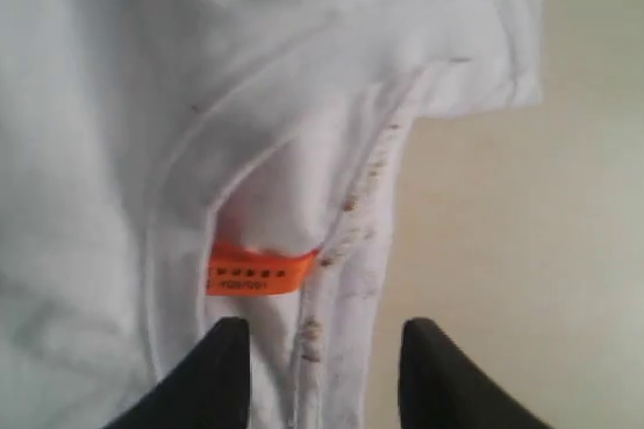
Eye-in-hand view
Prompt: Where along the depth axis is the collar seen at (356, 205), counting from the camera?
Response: 0.201 m

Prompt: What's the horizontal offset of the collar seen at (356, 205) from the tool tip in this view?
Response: Right: 0.013 m

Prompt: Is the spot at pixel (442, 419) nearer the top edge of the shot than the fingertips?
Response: No

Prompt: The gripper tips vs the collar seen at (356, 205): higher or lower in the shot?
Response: Lower

